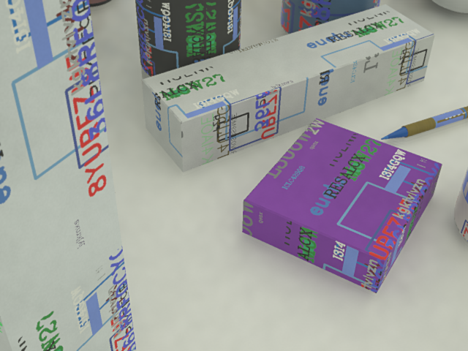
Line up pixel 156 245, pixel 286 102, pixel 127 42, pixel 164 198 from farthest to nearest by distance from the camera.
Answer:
pixel 127 42 → pixel 286 102 → pixel 164 198 → pixel 156 245

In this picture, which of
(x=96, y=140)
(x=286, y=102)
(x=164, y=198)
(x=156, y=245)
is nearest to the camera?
(x=96, y=140)

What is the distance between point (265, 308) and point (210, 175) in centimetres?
10.1

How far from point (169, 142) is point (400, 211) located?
14.2cm

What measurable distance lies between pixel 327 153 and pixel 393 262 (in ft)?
0.23

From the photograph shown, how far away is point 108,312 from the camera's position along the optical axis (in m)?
0.27

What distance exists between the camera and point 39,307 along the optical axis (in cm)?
22.7

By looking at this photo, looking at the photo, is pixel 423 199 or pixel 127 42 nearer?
pixel 423 199

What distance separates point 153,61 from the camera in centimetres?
43.7

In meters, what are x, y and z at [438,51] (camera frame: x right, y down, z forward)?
(0.154, -0.093, 0.508)

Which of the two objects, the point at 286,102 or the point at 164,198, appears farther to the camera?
the point at 286,102

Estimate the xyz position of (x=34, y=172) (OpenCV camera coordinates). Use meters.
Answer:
(-0.059, -0.001, 0.198)

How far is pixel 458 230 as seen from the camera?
0.37 metres

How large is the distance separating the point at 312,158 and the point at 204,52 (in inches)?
4.20

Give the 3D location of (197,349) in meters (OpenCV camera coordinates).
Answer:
(-0.017, 0.079, 0.309)

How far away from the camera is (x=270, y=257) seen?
35.1cm

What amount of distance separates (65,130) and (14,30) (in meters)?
0.04

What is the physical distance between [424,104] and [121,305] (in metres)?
0.27

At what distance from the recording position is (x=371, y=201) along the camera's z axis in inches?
13.70

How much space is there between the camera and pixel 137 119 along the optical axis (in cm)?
43.8

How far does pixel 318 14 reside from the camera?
1.595 ft

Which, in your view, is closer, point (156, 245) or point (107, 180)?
point (107, 180)

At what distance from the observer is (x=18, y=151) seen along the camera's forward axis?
190 millimetres
